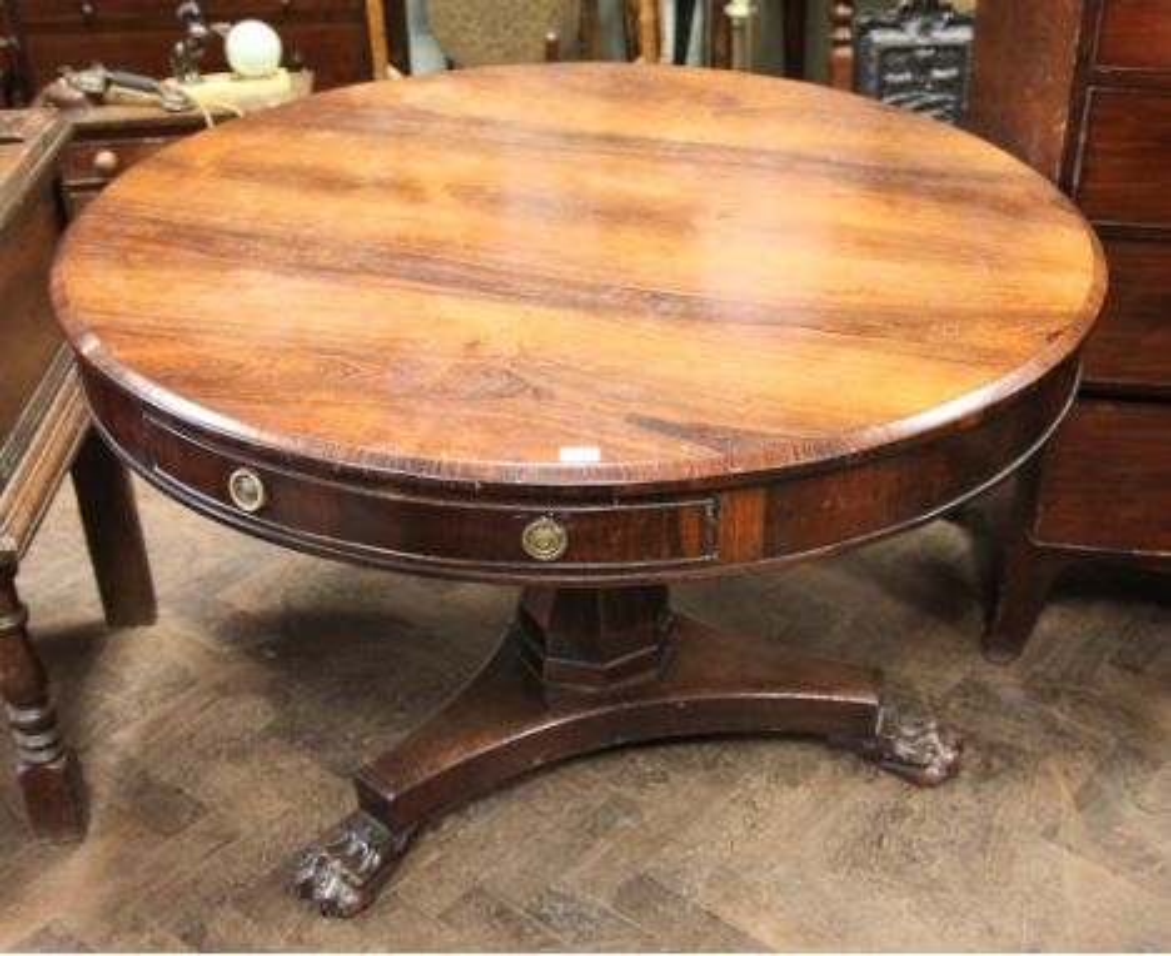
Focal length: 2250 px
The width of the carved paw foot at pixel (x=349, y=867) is 0.10 m.
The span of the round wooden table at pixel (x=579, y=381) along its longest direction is 1.16 m.
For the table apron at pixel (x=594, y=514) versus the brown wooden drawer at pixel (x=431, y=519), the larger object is the table apron.
